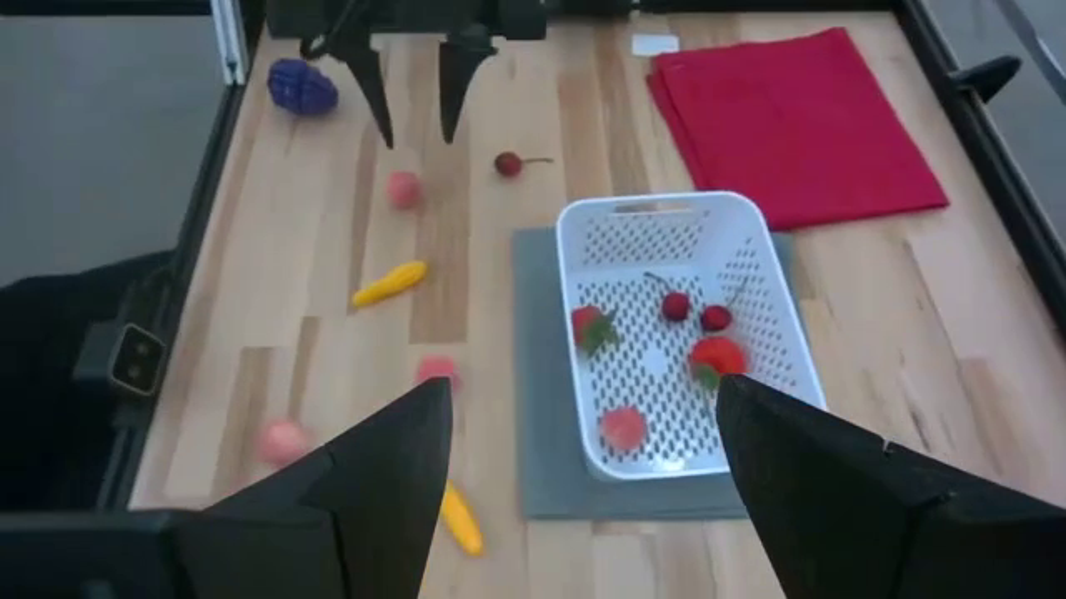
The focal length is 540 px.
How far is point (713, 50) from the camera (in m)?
0.582
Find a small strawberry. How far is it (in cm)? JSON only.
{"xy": [717, 318], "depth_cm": 41.8}
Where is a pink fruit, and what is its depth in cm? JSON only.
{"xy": [402, 185], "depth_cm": 47.1}
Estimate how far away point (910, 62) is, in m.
0.593
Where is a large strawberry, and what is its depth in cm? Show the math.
Location: (593, 326)
Endpoints: (588, 305), (598, 349)
Size in pixels = √((598 - 588)² + (349 - 305)²) = 45 px
Physical size ≈ 3.4 cm
Depth = focal length × physical size / size in pixels = 540 × 3.4 / 45 = 40.8 cm
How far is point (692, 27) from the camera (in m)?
0.609
